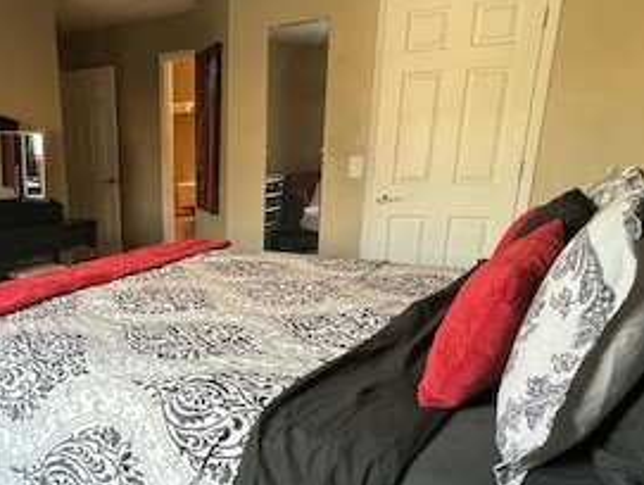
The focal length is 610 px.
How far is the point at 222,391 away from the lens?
1.35 m

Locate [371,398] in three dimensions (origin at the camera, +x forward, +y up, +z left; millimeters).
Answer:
(1354, -337, -96)

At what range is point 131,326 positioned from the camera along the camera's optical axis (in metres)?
1.78

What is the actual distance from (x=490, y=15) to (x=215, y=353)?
9.47 ft

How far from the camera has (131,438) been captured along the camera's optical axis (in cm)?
128

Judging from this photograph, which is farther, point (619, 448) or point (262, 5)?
point (262, 5)

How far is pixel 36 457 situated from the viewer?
133cm

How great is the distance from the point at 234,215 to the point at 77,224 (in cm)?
124

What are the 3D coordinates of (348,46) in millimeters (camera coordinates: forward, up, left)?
(4128, 1131, -80)

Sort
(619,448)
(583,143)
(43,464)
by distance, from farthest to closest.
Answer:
(583,143)
(43,464)
(619,448)

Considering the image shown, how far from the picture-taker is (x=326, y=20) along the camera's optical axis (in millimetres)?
4138

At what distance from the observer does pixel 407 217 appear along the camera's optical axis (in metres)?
4.12

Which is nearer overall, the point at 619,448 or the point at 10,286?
the point at 619,448

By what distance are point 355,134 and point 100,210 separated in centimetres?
353

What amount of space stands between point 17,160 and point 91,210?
2332mm

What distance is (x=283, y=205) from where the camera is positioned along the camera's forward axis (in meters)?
4.47

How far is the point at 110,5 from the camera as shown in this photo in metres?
5.57

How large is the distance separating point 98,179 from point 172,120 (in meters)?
1.04

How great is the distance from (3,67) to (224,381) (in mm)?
3900

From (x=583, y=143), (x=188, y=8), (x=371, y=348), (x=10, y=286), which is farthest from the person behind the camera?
(x=188, y=8)

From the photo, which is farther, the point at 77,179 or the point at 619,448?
the point at 77,179

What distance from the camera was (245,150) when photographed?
14.5 feet

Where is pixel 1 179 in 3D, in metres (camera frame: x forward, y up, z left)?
(4.24, 0.50, 2.36)
